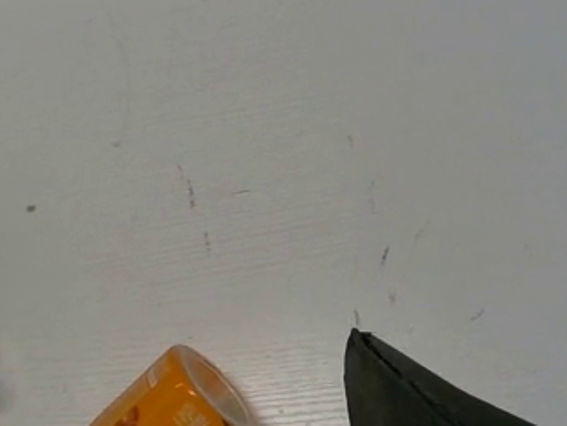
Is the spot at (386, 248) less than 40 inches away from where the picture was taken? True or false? True.
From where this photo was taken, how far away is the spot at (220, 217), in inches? 17.0 inches.
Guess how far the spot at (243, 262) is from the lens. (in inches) 16.3 inches.
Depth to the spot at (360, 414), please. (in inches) 5.4 inches.
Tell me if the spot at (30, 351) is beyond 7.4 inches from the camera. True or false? True.
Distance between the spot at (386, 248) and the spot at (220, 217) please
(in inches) 4.0 inches.
